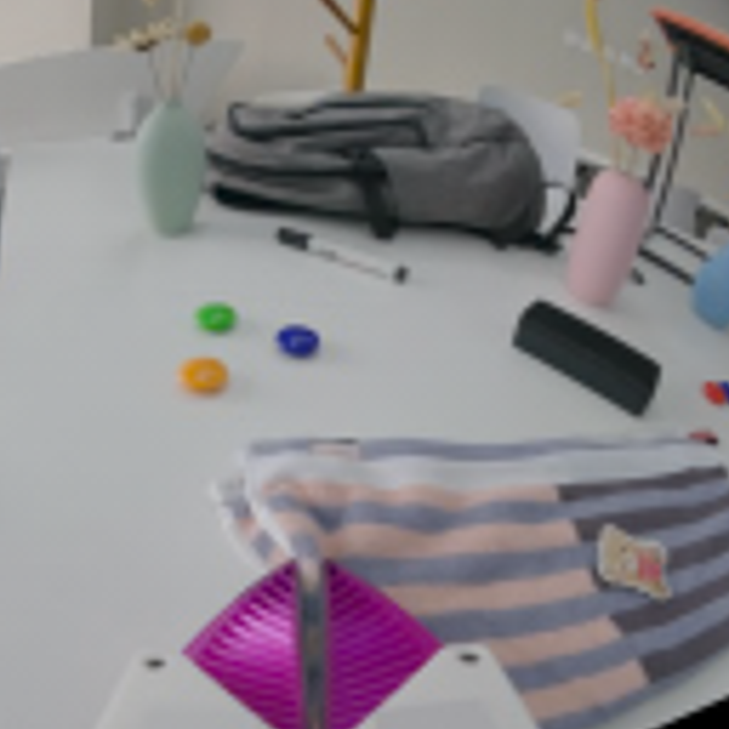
Could you check if the spot at pixel [316, 333] is closer to the camera than 6 inches?
No

What's the straight distance from the spot at pixel [316, 333] over to the spot at pixel [224, 589]? Roughly is fine.
Roughly 8 inches in a straight line.

camera to the spot at pixel [224, 589] distance pls
Roughly is fine.
Roughly 8 inches.

Guess how far the spot at pixel [572, 196] is from the lens. Roughly is fine.
Looks like 23 inches.

Tell me how far into the scene the spot at pixel [492, 606] sits, measured from the camera. Roughly is fine.
The spot at pixel [492, 606] sits about 8 inches away.

Estimate how far the spot at pixel [412, 287] lies from the spot at pixel [196, 185] in the physical scene. Roughly is fine.
I'd say 10 inches.

Which object, the spot at pixel [504, 418] or the spot at pixel [412, 287], has more distance to the camera?
The spot at pixel [412, 287] is more distant.

